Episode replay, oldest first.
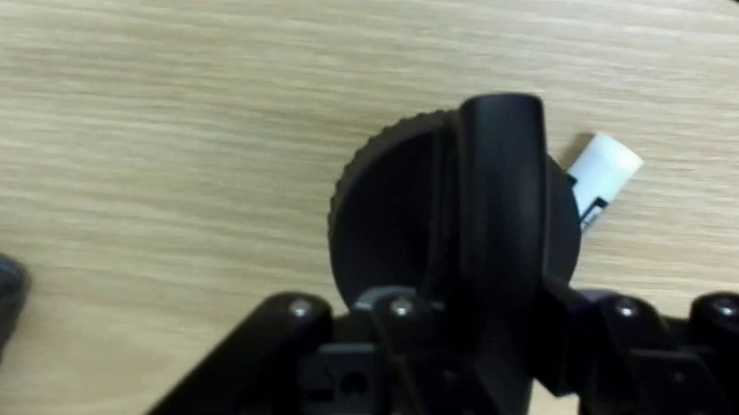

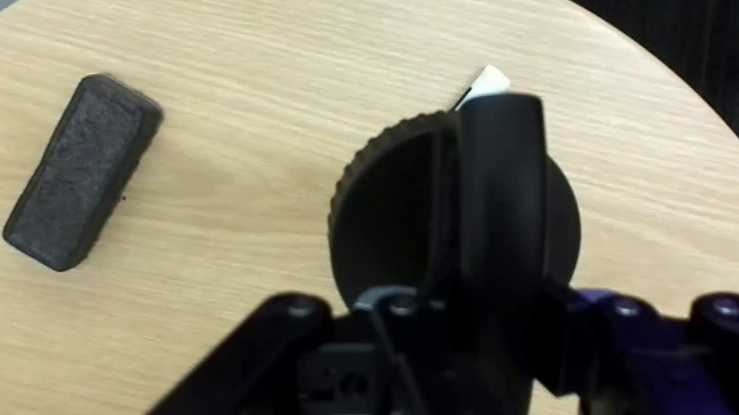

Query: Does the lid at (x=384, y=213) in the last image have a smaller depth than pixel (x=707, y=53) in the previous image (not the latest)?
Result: Yes
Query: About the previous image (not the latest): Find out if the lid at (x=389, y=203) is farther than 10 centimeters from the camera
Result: Yes
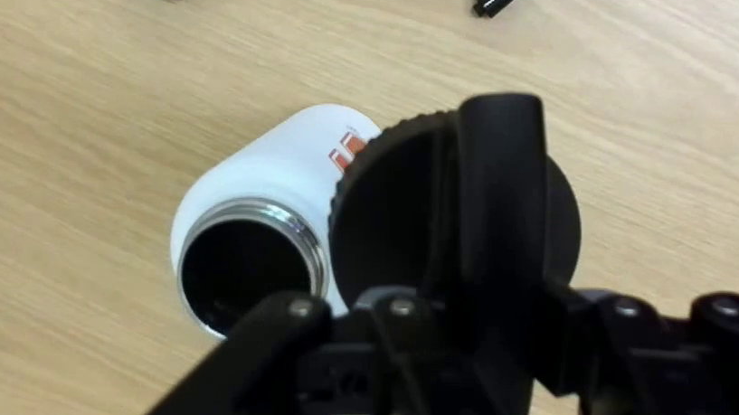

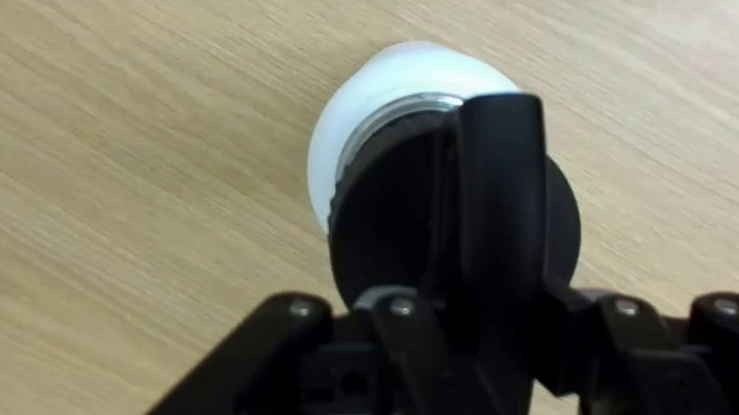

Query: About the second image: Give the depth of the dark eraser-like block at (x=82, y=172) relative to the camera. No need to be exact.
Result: 41 centimeters
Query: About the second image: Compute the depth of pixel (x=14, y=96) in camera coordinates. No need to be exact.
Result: 44 centimeters
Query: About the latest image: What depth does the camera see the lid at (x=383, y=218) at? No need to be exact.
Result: 18 centimeters
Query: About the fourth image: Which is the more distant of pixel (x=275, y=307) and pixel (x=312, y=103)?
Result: Pixel (x=312, y=103)
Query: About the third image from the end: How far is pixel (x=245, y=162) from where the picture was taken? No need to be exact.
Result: 44 centimeters
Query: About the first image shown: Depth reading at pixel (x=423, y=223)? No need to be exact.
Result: 17 centimeters
